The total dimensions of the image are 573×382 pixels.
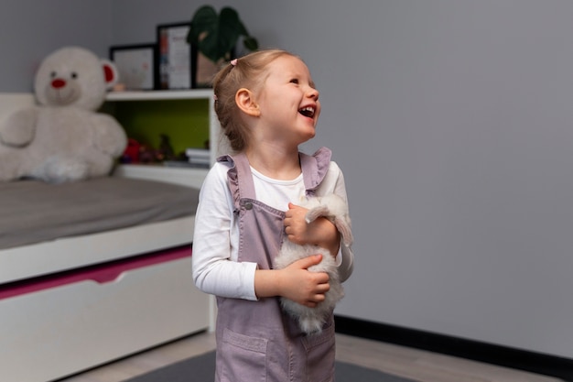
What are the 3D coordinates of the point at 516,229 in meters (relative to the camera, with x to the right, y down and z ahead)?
(0.71, 0.12, 2.24)

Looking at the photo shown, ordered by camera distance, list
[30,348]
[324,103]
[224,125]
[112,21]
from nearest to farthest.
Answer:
1. [224,125]
2. [30,348]
3. [324,103]
4. [112,21]

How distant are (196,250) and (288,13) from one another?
5.40ft

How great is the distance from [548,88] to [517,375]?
2.86ft

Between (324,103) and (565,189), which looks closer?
(565,189)

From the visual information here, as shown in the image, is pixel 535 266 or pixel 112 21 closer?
pixel 535 266

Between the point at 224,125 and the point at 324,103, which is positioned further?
the point at 324,103

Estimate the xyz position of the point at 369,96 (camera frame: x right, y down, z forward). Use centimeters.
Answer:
(29, -32, 250)

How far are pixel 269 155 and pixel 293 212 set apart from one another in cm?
14

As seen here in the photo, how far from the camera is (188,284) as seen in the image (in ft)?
8.26

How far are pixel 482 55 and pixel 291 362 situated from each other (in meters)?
1.41

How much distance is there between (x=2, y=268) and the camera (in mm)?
1952

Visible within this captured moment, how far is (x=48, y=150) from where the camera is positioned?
2.75 meters

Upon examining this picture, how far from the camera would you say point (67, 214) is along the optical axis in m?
2.14

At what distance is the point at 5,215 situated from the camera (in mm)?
2021

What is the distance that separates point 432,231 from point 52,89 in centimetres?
155

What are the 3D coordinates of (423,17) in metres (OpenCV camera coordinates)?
(0.45, -0.56, 2.36)

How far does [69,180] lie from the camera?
103 inches

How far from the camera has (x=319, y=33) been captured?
2.59 meters

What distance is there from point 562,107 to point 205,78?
1343 millimetres

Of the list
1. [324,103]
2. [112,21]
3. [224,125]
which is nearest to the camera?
[224,125]

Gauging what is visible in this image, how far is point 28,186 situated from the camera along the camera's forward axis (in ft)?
8.13

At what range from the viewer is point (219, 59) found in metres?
2.64
